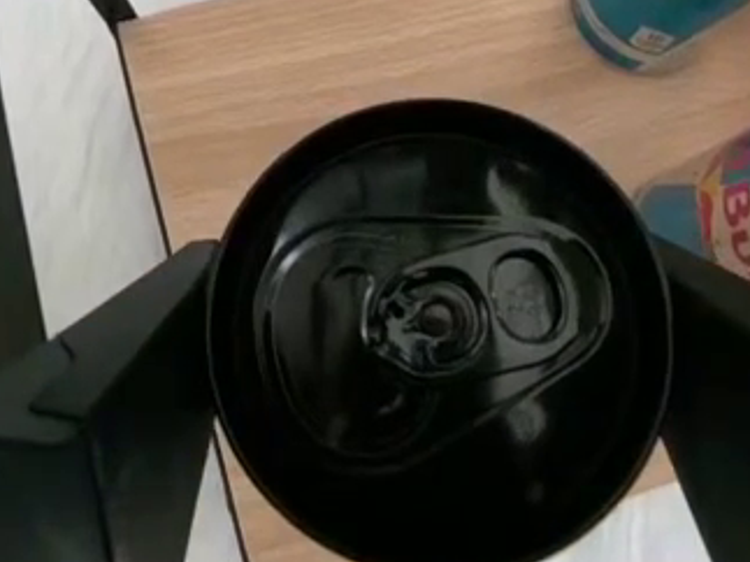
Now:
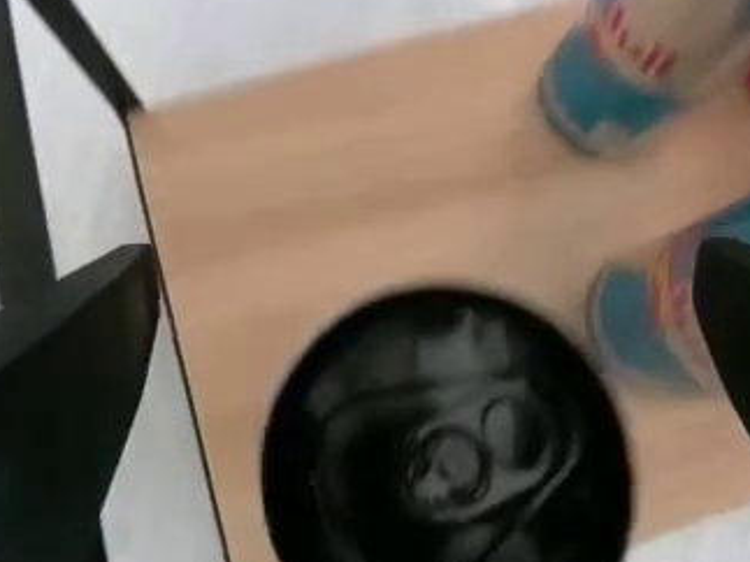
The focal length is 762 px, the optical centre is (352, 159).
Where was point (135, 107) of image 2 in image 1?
[128, 20]
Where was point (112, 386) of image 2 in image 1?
on the gripper
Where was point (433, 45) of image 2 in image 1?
out of view
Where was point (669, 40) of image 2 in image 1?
out of view
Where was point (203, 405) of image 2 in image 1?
hidden
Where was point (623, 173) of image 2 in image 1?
[662, 86]
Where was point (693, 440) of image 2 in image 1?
hidden
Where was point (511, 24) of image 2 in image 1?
out of view
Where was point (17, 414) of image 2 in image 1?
on the gripper
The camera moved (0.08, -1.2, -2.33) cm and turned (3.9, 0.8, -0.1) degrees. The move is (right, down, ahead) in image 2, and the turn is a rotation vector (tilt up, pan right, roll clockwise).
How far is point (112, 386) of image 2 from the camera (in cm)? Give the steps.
In image 1: it moves with the camera, so can't triangulate
Depth by eye ~ 9.0 cm
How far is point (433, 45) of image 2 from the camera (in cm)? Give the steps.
In image 1: out of view, so can't triangulate
Depth by eye ~ 29.6 cm
